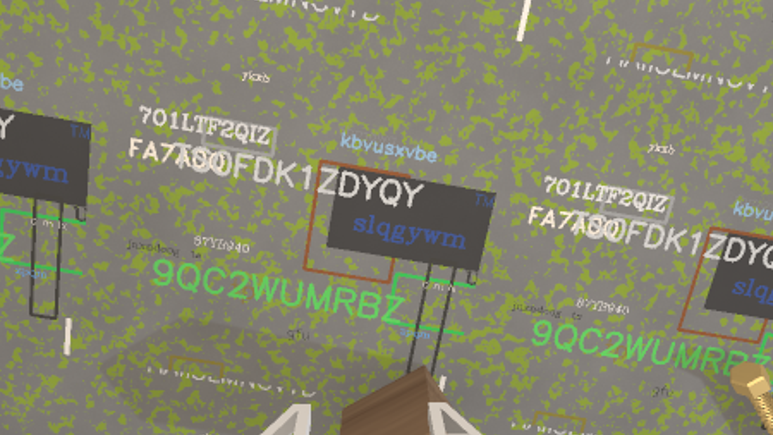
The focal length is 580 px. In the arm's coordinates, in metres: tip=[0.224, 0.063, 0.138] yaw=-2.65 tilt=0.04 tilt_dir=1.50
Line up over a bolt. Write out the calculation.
Bolt: pixel (768, 411)
Going straight down, the gripper lands at: (375, 208)
Gap right in the picture ≈ 0.198 m
Gap up in the picture ≈ -0.104 m
Picture right, in the arm's axes = (cos(yaw), sin(yaw)) = (cos(-2.65), sin(-2.65)) = (-0.882, -0.472)
Picture up, in the arm's axes = (-sin(yaw), cos(yaw)) = (0.472, -0.882)
Move = gap right × picture right + gap up × picture up = 0.198 × (-0.882, -0.472) + (-0.104) × (0.472, -0.882) = (-0.224, -0.002) m
New position = tip + move = (0.224, 0.063) + (-0.224, -0.002) = (0.000, 0.061) m
Distance to move = √((-0.224)² + (-0.002)²) = 0.224 m
Lined up before the move (within 0.02 m)? 0.224 ≥ 0.02, so no
